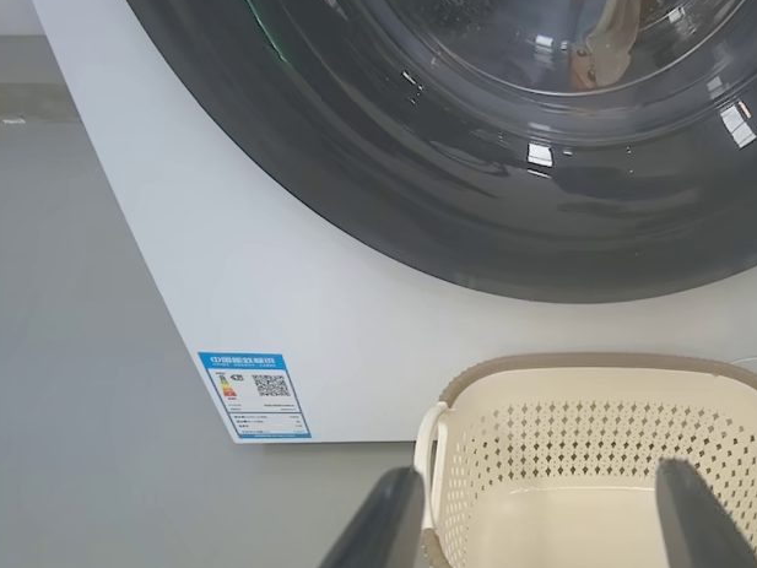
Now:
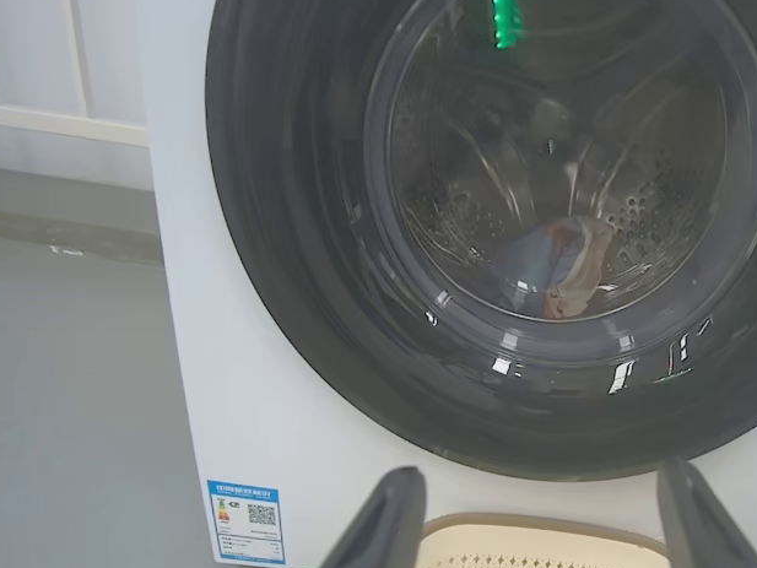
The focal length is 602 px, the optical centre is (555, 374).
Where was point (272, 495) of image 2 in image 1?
[277, 360]
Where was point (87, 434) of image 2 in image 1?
[72, 321]
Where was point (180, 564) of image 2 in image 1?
[200, 448]
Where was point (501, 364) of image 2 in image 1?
[526, 162]
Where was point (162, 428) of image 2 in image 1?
[152, 304]
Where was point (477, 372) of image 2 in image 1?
[497, 175]
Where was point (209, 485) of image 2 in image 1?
[202, 358]
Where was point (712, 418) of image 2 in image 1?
out of view
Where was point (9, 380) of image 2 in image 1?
out of view
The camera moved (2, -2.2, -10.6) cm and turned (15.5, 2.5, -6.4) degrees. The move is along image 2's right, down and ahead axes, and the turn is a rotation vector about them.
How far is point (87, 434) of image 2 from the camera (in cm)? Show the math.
In image 1: (72, 321)
Lens distortion: too large to triangulate
Depth ~ 74.8 cm
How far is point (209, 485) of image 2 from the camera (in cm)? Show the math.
In image 1: (202, 358)
Lens distortion: small
Without the rotation = (202, 358) rotated by (-15.5, -2.5, 6.4) degrees = (153, 482)
Disparity in x = 153 - 209 = -56 px
Pixels from centre = 153 - 555 = -402 px
Depth = (focal length * move right - pixels from centre * move ahead) / disparity = (602 * 2 - (-402) * (-10.6)) / (-56) = (1204 - 4261.2) / (-56) = -3057.2 / (-56) = 54.6 cm
